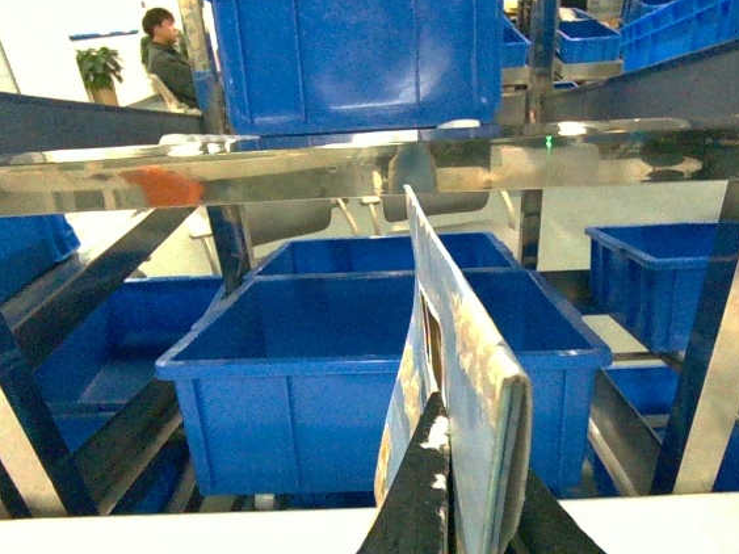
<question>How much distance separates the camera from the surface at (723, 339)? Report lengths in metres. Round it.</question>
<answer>The surface at (723, 339) sits about 0.40 m away.</answer>
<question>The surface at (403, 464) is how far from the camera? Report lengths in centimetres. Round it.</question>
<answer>About 8 cm.</answer>
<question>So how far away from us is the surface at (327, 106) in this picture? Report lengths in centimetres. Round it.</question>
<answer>Roughly 64 cm.</answer>
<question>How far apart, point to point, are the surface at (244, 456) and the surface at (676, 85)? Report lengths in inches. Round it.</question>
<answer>That's roughly 23 in.</answer>
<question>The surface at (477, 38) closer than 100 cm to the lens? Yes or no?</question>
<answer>yes</answer>
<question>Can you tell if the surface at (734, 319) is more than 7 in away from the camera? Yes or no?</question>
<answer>yes</answer>
